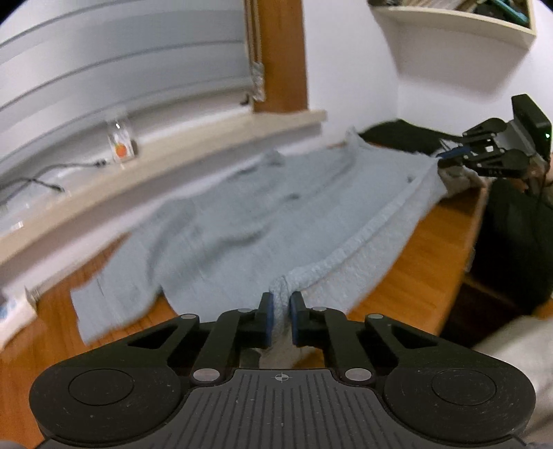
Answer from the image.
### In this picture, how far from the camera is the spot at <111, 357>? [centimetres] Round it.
About 6 centimetres

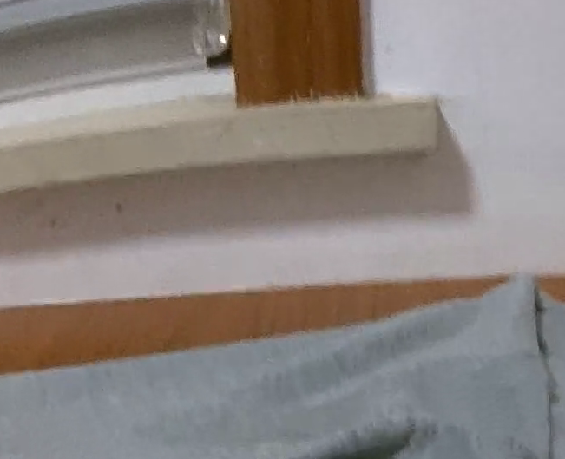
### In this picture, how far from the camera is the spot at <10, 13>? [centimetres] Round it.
About 45 centimetres

